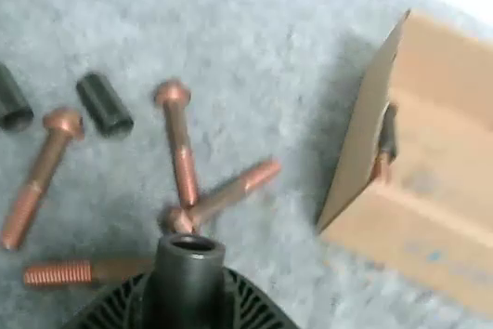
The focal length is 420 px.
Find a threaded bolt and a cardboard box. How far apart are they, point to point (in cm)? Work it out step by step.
Threaded bolt: pixel (62, 122), depth: about 20.2 cm
Cardboard box: pixel (423, 223), depth: about 17.4 cm
Offset in the image plane: about 16.6 cm
Depth offset = 20.2 - 17.4 = 2.8 cm
Distance = sqrt(offset in the image plane^2 + depth offset^2) = sqrt(16.6^2 + 2.8^2) = 16.8 cm
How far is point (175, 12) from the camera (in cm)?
28.0
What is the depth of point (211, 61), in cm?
26.3
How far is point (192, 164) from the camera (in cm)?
21.2
